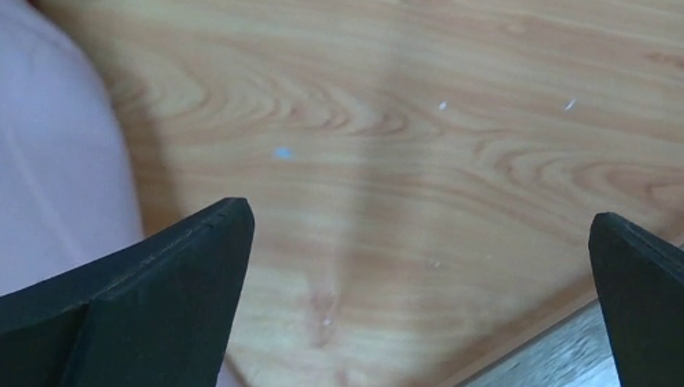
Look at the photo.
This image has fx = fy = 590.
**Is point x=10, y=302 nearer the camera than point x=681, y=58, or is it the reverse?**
Point x=10, y=302.

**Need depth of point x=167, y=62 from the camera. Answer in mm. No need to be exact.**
Around 307 mm.

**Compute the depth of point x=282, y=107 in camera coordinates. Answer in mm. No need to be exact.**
Around 299 mm.

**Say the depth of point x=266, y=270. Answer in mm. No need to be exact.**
Around 295 mm.

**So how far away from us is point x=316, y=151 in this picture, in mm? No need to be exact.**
Around 296 mm.

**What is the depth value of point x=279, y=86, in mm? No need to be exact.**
Around 300 mm.

